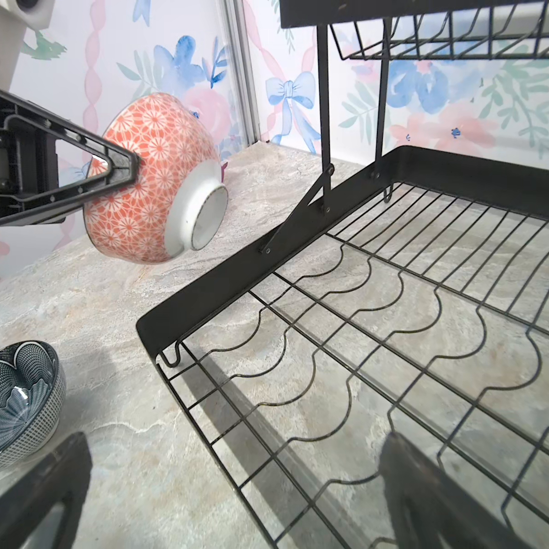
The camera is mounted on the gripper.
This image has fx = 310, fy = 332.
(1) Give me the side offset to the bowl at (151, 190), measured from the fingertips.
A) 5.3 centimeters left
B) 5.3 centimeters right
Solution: A) 5.3 centimeters left
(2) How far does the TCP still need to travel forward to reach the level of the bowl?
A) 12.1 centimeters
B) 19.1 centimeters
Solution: A) 12.1 centimeters
